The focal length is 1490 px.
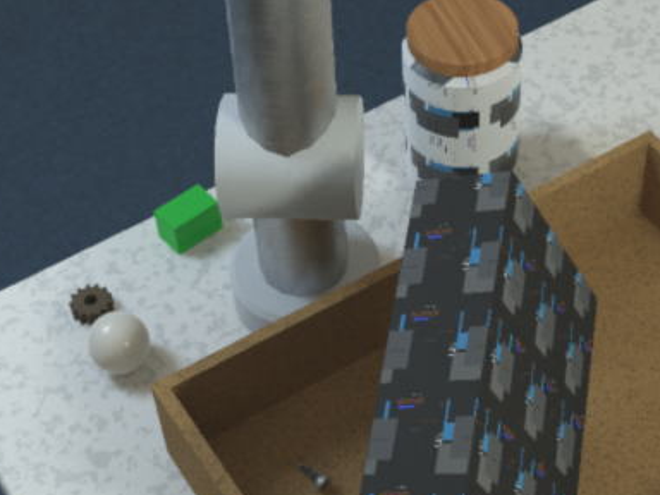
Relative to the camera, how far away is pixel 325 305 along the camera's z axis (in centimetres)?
96.9

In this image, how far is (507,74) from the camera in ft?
3.369

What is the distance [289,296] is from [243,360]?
0.086m

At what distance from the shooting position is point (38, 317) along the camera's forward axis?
1.076 m

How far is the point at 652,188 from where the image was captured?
1071 millimetres

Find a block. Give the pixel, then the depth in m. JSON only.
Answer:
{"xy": [188, 219], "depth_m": 1.090}

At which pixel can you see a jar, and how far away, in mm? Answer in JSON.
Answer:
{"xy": [461, 86], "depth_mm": 1020}

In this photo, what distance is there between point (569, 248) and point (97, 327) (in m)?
0.343

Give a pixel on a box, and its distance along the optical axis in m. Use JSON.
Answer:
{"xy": [478, 406], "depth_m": 0.758}

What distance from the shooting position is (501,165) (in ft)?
3.578

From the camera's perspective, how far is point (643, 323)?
103.2 cm

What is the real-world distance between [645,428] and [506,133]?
0.237 meters

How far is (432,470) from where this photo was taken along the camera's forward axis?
75.1 cm

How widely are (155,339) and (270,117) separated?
0.222 m

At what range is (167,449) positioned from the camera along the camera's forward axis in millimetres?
986

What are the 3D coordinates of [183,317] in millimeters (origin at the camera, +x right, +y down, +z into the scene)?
(-104, 49, 1067)

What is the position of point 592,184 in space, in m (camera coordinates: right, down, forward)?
(0.185, -0.044, 1.045)

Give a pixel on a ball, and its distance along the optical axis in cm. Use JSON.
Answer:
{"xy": [117, 342], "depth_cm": 100.7}
